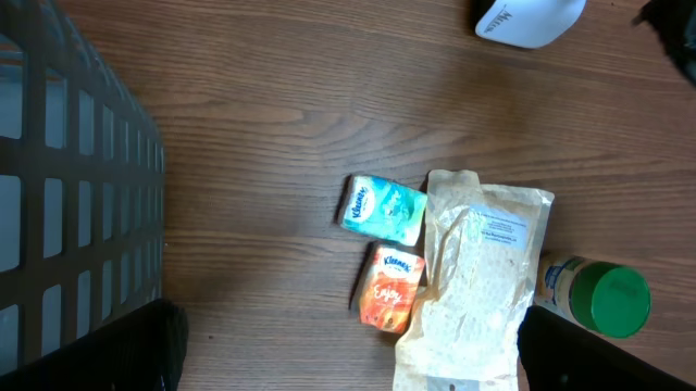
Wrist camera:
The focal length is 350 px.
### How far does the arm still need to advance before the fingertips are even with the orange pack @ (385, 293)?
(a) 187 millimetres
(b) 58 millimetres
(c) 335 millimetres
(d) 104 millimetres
a

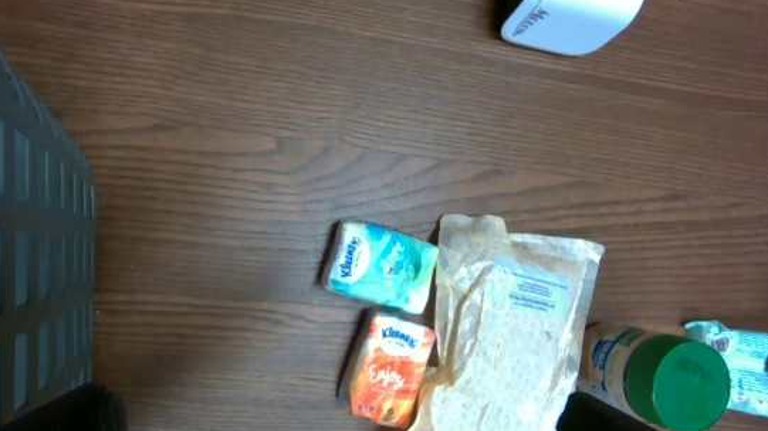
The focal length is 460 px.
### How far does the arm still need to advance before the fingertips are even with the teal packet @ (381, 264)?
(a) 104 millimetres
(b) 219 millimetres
b

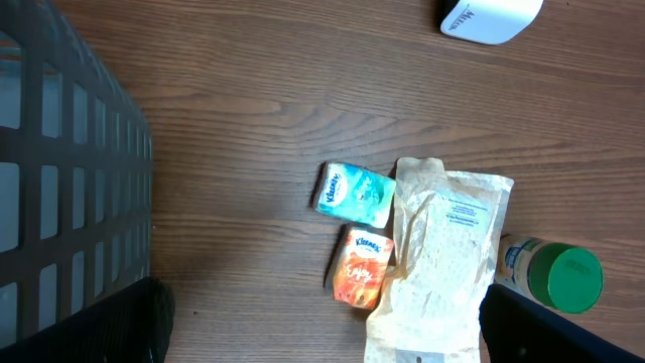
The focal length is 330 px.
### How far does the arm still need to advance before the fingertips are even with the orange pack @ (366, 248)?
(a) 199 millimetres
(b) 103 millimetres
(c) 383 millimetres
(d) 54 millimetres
a

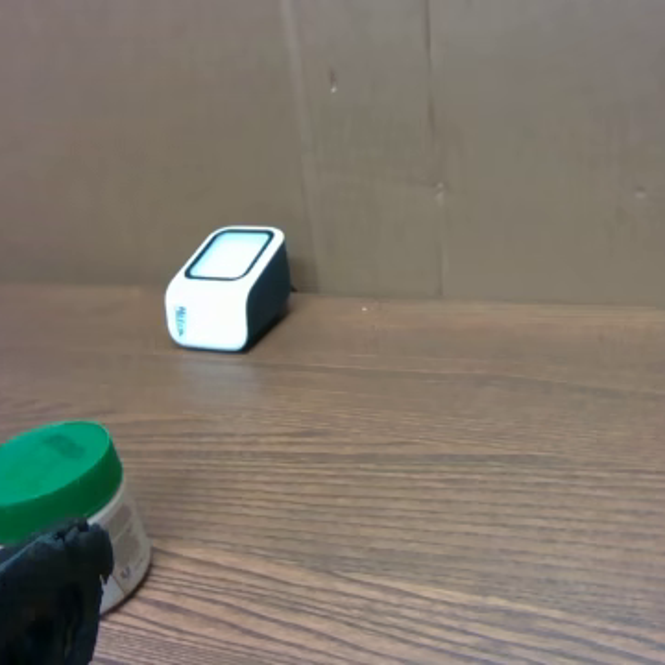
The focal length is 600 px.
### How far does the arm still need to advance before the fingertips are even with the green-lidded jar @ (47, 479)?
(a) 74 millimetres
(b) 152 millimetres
b

